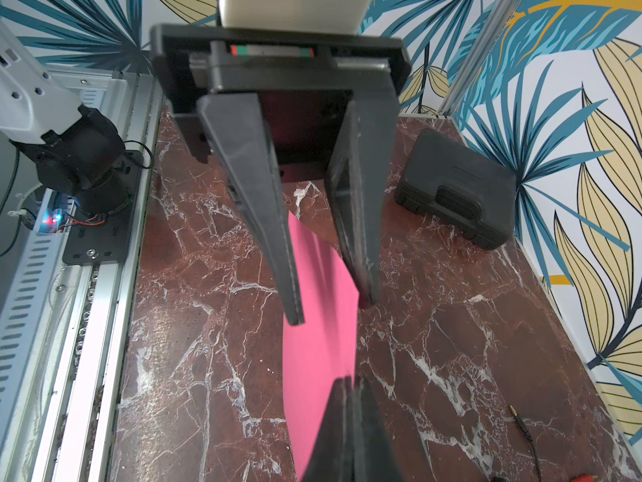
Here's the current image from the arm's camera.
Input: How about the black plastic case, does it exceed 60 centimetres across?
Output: no
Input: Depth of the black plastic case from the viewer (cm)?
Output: 53.7
